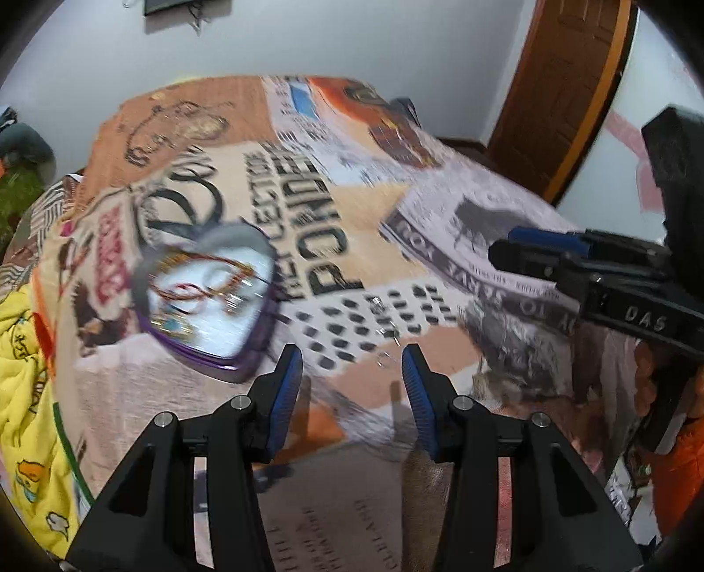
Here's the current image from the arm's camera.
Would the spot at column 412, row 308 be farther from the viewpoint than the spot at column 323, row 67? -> no
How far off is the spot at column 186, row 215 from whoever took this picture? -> 0.196m
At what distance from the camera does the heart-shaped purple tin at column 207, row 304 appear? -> 0.144m
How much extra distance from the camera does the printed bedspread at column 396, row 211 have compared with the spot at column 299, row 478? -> 0.139m
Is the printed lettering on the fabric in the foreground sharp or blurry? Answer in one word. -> Blurry
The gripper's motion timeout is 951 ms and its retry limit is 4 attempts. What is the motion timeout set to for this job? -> The motion timeout is set to 951 ms.
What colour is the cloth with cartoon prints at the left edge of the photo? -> Bright yellow
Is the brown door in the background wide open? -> No, the brown door looks closed.
